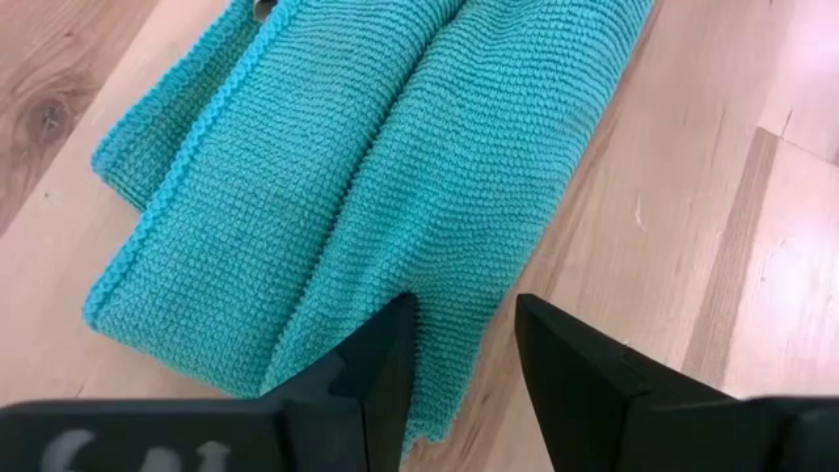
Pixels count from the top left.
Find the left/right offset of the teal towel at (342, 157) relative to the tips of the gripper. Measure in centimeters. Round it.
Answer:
left by 3
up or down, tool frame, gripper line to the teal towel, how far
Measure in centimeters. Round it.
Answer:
up by 4
